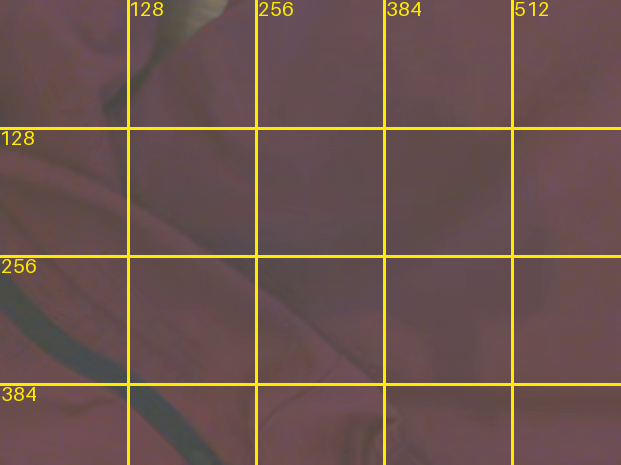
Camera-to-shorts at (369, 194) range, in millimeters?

217

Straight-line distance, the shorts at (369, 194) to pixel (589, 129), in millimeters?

75

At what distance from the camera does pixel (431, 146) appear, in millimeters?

212

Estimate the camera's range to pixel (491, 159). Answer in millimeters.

210

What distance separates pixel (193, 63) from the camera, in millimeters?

227

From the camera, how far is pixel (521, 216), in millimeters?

207

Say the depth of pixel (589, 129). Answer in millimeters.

198

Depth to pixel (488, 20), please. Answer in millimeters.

204

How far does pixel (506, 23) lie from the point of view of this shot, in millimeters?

203

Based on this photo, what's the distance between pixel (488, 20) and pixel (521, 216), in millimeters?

68

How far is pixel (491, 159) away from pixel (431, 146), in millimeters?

21

